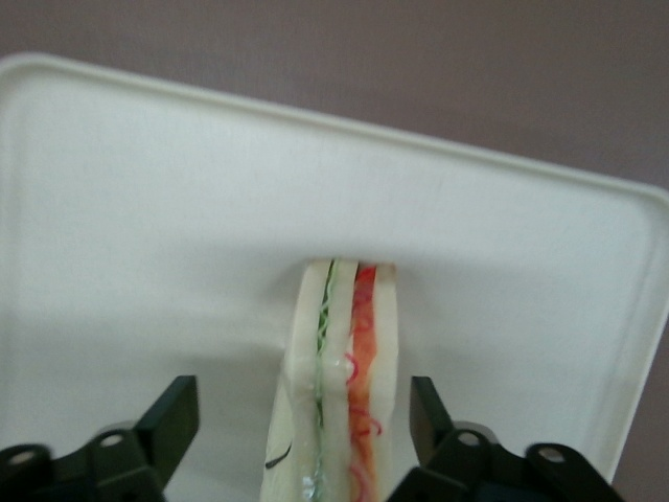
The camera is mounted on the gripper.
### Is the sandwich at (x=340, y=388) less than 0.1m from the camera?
nope

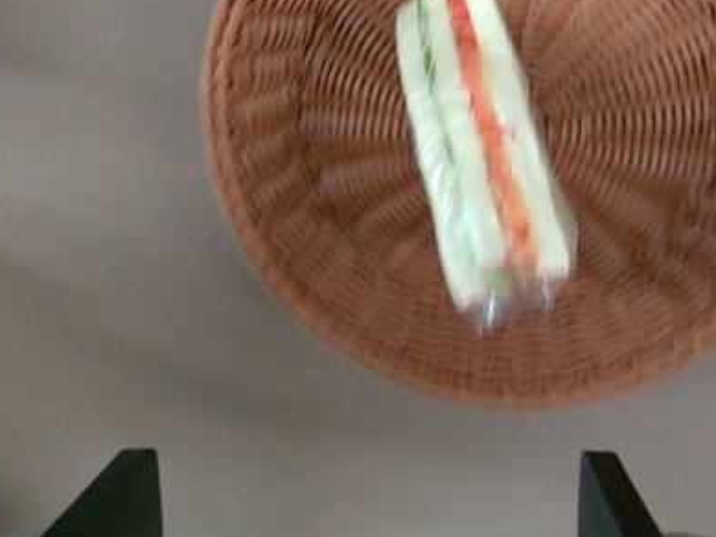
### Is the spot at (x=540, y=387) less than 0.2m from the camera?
nope

